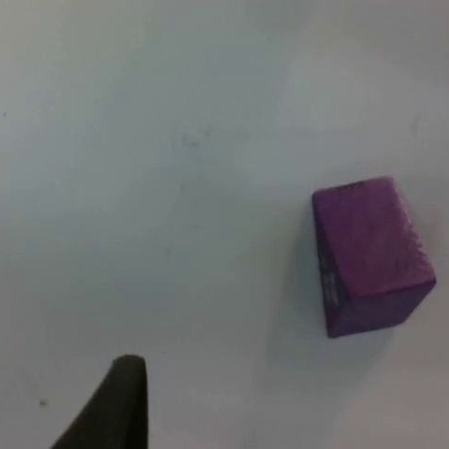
[request] Can you estimate how wide the block actually is? Tell me briefly.
[reply] 36 millimetres wide.
[request] Length of the block? Tell me briefly.
[reply] It's 57 millimetres long.
